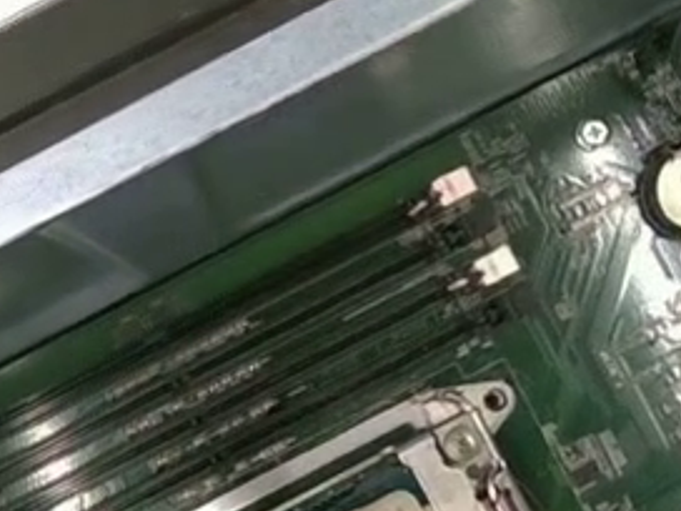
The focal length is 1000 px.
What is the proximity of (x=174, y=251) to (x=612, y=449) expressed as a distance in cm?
11.6

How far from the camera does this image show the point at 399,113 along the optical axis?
0.207 meters

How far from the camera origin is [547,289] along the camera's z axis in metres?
0.247

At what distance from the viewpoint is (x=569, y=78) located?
0.824ft

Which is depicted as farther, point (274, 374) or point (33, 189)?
point (274, 374)

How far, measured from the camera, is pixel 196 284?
0.242 metres

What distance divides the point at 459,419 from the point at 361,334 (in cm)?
3.1

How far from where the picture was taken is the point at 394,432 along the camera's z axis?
0.786 ft

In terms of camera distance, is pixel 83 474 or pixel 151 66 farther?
pixel 83 474

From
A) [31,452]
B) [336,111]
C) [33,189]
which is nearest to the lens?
[33,189]

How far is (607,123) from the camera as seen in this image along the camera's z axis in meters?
0.252

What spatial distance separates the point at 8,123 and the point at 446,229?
0.151 meters

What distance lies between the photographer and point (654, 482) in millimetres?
244

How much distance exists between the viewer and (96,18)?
96 mm

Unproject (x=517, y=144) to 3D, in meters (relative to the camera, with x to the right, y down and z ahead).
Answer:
(0.043, -0.027, 0.250)

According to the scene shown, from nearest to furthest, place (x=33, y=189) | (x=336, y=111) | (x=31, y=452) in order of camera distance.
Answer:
(x=33, y=189), (x=336, y=111), (x=31, y=452)

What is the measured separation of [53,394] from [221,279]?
5.0 cm

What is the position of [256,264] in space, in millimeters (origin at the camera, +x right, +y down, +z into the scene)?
(-21, 2, 243)

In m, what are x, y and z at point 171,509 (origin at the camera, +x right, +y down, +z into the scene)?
(-0.041, 0.062, 0.236)

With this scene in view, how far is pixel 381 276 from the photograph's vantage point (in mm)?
242

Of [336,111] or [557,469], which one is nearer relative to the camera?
[336,111]

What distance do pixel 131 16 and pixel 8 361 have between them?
0.161 m

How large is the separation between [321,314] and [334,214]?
0.97 inches
